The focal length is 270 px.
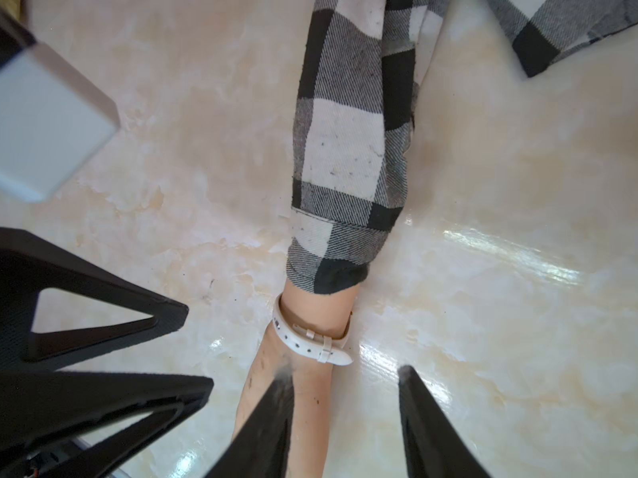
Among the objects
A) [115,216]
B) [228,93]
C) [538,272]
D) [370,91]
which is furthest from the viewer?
[115,216]

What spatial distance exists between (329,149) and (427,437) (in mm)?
114

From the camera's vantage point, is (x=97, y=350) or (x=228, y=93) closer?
(x=97, y=350)

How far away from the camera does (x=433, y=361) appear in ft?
0.584

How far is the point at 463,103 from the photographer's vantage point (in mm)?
159

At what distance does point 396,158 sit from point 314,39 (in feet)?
0.229

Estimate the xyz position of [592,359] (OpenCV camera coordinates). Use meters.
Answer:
(0.162, 0.067, 0.146)

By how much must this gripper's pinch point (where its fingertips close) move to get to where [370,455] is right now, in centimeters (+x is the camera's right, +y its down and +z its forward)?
(3.1, 10.1, 10.4)

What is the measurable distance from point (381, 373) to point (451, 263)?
8.9 cm

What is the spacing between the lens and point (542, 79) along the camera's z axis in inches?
5.64

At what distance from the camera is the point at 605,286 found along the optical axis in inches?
5.56

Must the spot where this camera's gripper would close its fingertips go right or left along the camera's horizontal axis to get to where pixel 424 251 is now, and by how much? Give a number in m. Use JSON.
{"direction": "right", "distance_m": 0.063}

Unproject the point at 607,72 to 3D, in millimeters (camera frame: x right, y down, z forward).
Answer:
(158, -85, 133)

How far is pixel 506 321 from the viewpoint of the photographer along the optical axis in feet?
0.527

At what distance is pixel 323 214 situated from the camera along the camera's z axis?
13.9cm

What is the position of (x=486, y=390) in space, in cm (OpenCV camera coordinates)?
(11.0, 9.2, 16.8)

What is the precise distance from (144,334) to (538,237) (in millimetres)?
223

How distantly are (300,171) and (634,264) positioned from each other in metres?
0.191

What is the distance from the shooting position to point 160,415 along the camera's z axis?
0.100 meters

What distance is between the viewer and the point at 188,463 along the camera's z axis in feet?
0.875

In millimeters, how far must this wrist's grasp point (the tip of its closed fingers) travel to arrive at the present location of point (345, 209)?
75

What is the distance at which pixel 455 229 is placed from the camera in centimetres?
16.7

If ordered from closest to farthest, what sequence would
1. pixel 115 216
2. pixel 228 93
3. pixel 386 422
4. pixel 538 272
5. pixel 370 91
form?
pixel 370 91
pixel 538 272
pixel 386 422
pixel 228 93
pixel 115 216

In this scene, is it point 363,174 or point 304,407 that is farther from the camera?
point 304,407

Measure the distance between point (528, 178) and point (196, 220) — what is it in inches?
9.78

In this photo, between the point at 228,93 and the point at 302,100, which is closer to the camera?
the point at 302,100

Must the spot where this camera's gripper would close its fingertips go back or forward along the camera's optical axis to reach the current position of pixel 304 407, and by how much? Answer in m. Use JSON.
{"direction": "forward", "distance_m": 0.060}
